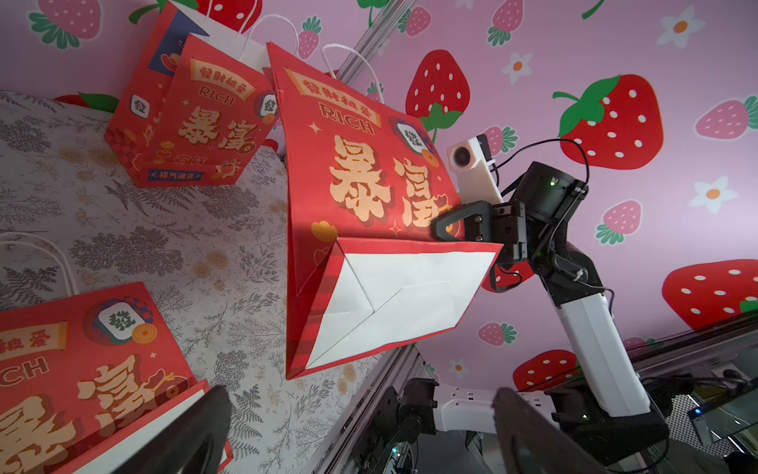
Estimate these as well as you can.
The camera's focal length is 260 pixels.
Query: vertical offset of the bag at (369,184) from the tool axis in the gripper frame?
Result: up 31 millimeters
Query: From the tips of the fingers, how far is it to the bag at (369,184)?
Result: 159 millimeters
